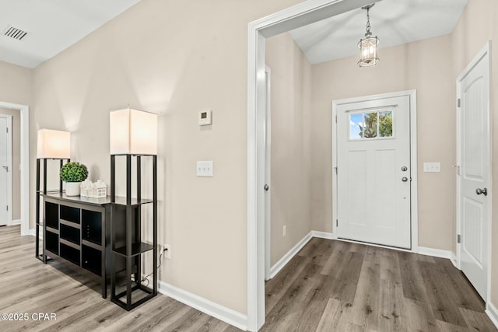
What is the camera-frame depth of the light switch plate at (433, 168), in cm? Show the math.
Edges: (423, 167), (440, 167)
True span parallel to the image plane ~ 22.0 cm
Span in the image = 440 - 423 = 17 px
Focal length ~ 250 px
Depth = focal length * true span / span in the image = 250 * 22.0 / 17 = 323.5 cm
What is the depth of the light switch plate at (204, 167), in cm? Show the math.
Edges: (196, 168), (213, 168)
True span parallel to the image plane ~ 13.1 cm
Span in the image = 213 - 196 = 17 px
Depth = focal length * true span / span in the image = 250 * 13.1 / 17 = 192.6 cm
